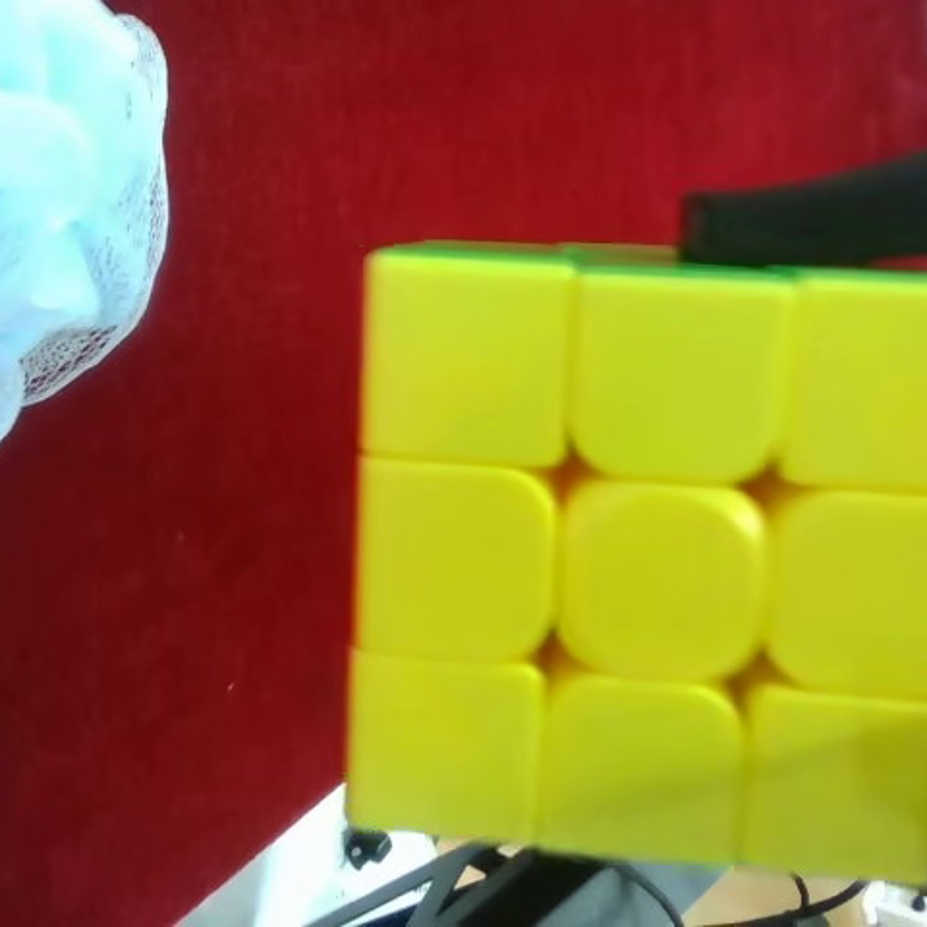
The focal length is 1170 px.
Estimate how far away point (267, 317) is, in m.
0.368
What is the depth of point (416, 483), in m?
0.116
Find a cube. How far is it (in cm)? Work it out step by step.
Location: (898, 394)
Edges: (889, 490), (905, 274)
Size in pixels = √((905 − 889)² + (490 − 274)²) = 217 px
Actual size ≈ 2.0 cm
Depth = focal length × actual size ÷ size in pixels = 1170 × 2.0 ÷ 217 = 10.8 cm
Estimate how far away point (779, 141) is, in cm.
60.6
